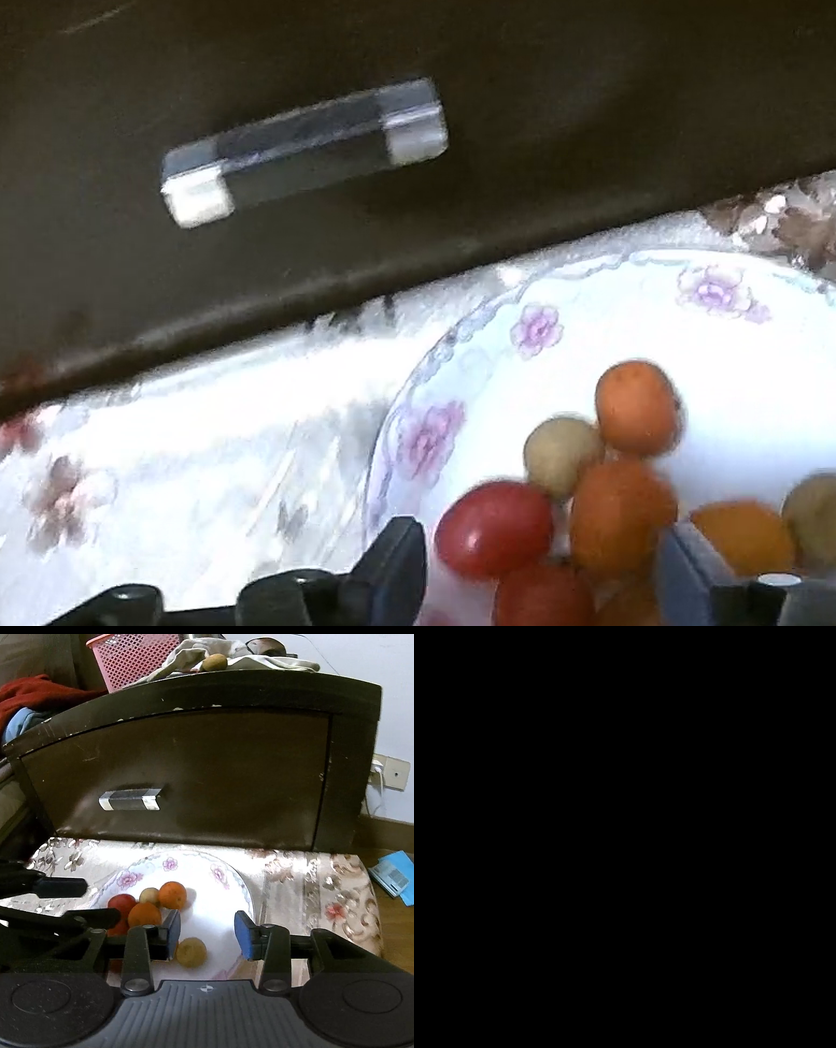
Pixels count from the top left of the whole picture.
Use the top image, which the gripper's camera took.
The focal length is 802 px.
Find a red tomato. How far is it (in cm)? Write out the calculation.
Pixel: (542, 613)
Opposite edges: (493, 615), (593, 615)
Span in pixels = 593 - 493 = 100 px
Actual span ≈ 2.7 cm
Depth = focal length × actual span / span in pixels = 802 × 2.7 / 100 = 21.7 cm
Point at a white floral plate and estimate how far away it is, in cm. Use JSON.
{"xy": [759, 295], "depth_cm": 26.5}
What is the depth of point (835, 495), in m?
0.214
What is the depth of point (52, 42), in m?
0.191
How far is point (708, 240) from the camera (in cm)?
31.1
